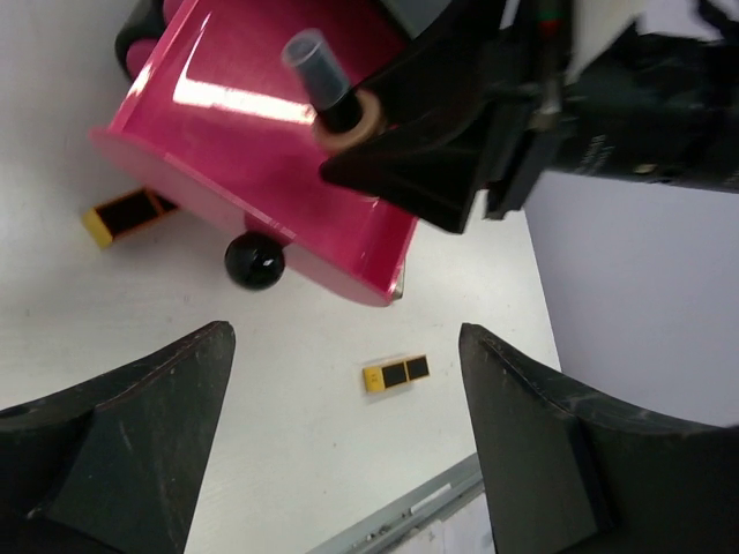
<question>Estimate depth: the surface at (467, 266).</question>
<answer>about 615 millimeters</answer>
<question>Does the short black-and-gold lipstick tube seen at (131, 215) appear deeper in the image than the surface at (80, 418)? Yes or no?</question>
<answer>yes</answer>
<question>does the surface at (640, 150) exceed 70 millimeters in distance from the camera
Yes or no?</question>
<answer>yes</answer>
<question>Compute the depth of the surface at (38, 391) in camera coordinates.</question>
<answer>about 246 millimeters</answer>
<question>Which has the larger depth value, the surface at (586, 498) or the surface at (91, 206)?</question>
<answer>the surface at (91, 206)</answer>
